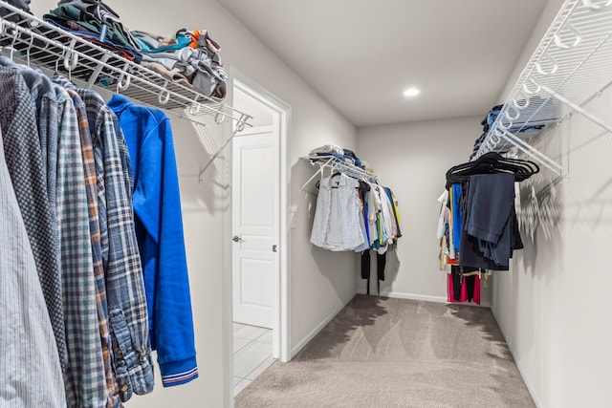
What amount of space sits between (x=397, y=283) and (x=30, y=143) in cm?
461

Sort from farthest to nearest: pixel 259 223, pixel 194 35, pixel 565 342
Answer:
pixel 259 223, pixel 565 342, pixel 194 35

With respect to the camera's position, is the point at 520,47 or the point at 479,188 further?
the point at 520,47

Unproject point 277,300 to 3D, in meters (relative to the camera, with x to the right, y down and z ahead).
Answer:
(-0.23, 0.79, 2.77)

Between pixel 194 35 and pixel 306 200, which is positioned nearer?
pixel 194 35

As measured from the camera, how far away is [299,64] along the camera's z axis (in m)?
2.80

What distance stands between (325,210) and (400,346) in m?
1.39

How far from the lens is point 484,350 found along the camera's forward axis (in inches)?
116

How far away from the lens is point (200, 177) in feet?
5.98

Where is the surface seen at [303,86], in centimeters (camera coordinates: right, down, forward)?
(-2, -109, 313)

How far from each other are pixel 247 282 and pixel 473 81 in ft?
9.98

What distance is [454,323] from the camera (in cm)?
364

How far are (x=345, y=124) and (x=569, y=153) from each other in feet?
9.74

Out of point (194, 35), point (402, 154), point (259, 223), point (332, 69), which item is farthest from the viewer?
point (402, 154)

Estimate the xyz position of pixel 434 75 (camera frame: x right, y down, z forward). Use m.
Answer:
(1.15, -1.15, 3.01)

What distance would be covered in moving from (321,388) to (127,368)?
189cm

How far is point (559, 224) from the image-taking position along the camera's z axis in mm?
1757

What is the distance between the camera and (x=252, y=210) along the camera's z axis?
143 inches

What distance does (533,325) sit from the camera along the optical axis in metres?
2.23

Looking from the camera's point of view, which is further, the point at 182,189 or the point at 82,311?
the point at 182,189

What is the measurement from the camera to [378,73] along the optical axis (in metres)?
2.97

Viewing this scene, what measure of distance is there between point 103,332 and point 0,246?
0.28 metres

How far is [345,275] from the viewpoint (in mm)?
4371
